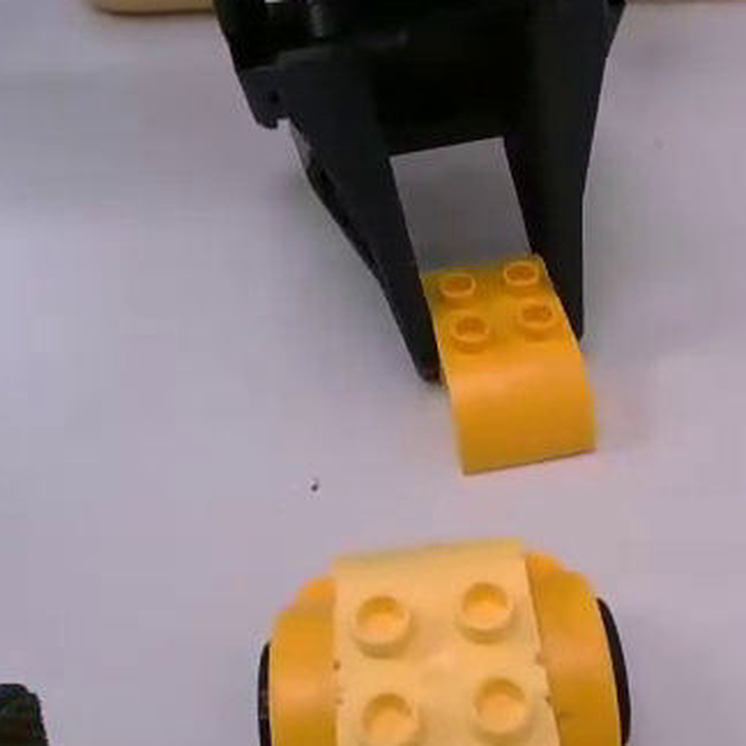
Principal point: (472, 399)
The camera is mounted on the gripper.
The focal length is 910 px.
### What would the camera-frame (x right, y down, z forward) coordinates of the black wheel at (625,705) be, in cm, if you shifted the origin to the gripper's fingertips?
(2.5, 1.7, 5.9)

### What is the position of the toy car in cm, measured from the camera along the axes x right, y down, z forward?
(-0.4, 4.6, 13.1)

